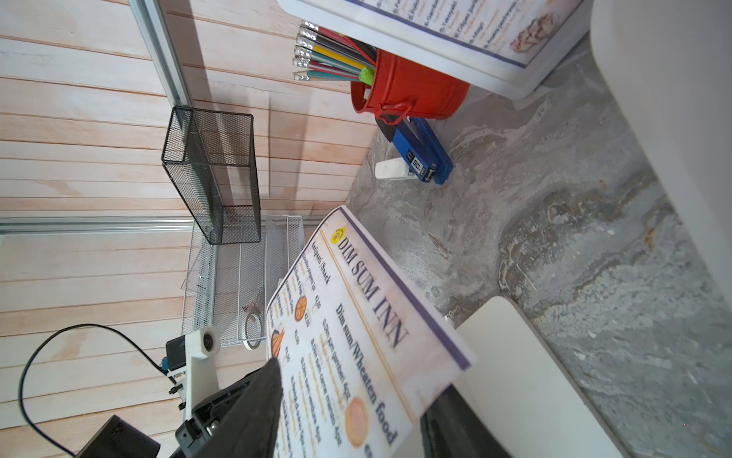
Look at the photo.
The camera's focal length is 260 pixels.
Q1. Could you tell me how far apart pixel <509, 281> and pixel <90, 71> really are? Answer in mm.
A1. About 689 mm apart.

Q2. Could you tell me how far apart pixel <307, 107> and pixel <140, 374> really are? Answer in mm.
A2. About 780 mm apart.

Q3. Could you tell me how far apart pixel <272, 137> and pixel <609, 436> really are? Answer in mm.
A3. About 646 mm apart.

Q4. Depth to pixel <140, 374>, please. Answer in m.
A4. Looks like 0.685 m.

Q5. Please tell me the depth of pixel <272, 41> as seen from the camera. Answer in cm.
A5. That's 42.1 cm.

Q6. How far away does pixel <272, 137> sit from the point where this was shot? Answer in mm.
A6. Looks like 599 mm.

